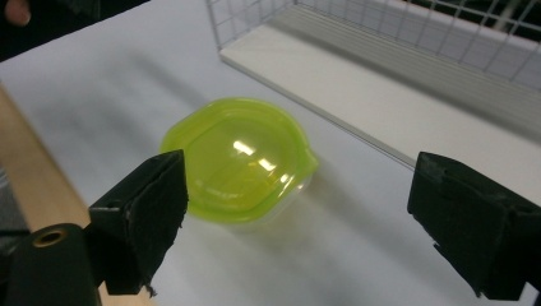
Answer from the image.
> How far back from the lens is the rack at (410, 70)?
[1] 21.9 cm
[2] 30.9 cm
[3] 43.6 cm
[2]
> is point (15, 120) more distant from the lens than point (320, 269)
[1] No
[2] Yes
[2]
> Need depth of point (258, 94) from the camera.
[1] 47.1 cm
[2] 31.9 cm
[2]
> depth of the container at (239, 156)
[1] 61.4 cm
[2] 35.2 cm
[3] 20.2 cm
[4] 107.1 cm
[3]
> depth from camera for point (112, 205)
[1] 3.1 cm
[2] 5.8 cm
[2]
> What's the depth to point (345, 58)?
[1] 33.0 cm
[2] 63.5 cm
[1]
